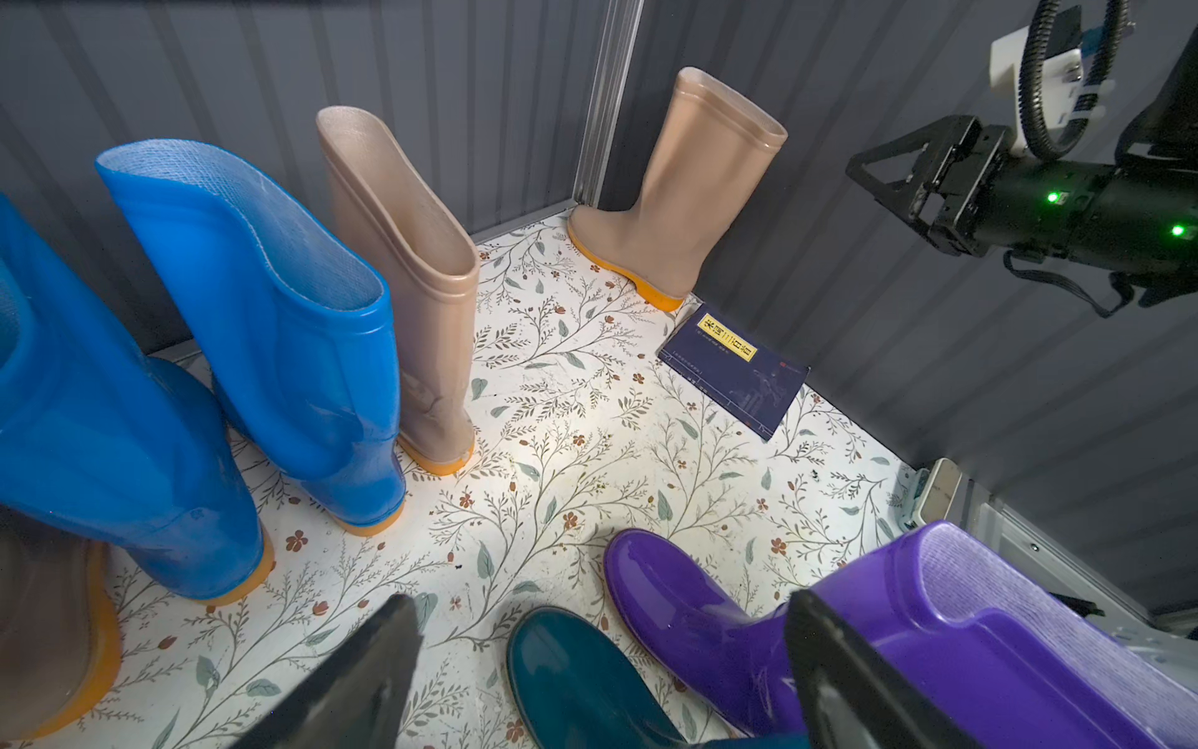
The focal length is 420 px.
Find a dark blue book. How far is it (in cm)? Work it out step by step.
Location: (746, 378)
Edge pixels: (674, 332), (789, 405)
Size in the image = √((789 − 674)² + (405 − 332)²) = 136 px
True size ≈ 18.6 cm
Distance = focal length × true size ÷ size in the image = 420 × 18.6 ÷ 136 = 57.4 cm
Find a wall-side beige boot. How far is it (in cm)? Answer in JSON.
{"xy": [721, 138], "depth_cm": 49.6}
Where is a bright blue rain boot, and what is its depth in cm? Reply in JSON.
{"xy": [284, 305], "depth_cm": 18.9}
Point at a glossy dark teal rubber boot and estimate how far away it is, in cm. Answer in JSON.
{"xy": [584, 698], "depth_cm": 29.8}
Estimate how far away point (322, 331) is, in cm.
19.2
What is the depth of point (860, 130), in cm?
50.9
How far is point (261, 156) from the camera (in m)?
0.418
